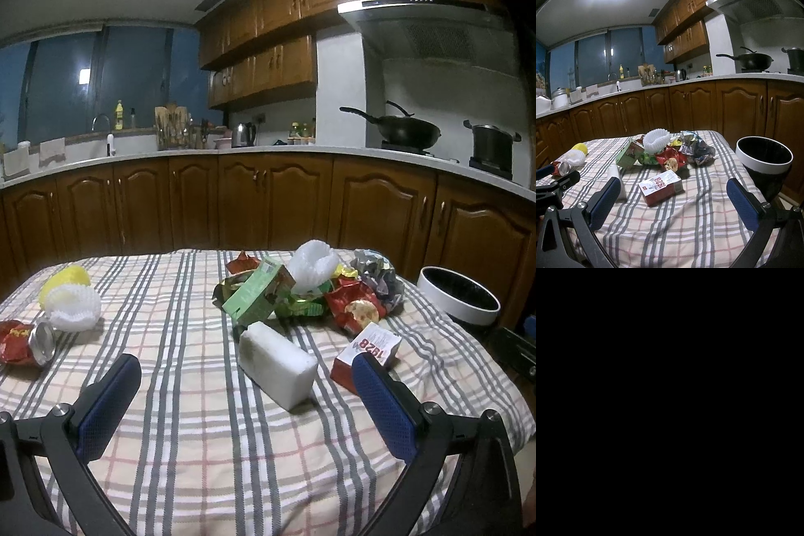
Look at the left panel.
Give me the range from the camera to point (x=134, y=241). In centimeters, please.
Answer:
140.9 centimeters.
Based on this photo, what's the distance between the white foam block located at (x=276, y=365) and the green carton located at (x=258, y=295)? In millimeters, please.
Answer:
110 millimeters.
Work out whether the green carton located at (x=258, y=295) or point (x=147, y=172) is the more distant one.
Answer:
Point (x=147, y=172).
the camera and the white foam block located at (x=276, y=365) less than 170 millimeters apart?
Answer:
No.
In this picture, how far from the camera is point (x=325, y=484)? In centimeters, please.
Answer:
14.6 centimeters.
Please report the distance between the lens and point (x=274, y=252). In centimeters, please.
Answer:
59.8 centimeters.
